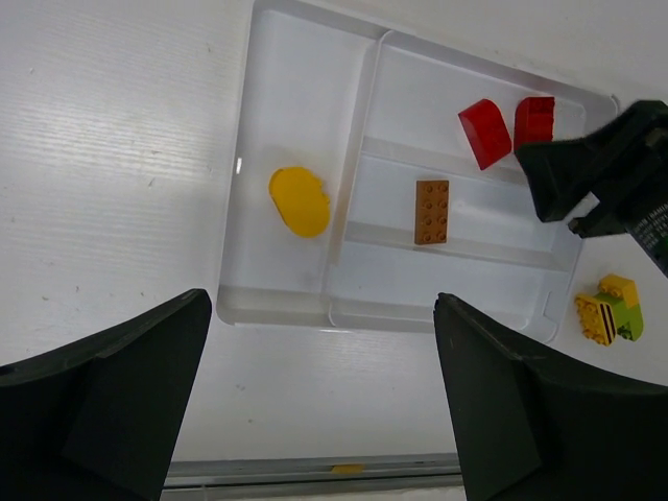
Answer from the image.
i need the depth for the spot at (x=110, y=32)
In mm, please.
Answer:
Approx. 313 mm
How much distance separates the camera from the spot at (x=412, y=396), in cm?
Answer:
Approx. 46.4 cm
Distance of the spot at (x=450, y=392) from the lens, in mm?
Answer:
Approx. 128 mm
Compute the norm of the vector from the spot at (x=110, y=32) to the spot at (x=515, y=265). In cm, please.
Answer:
Approx. 44.1 cm
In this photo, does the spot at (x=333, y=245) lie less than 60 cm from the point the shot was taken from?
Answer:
Yes
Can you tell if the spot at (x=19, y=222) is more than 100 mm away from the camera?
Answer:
Yes
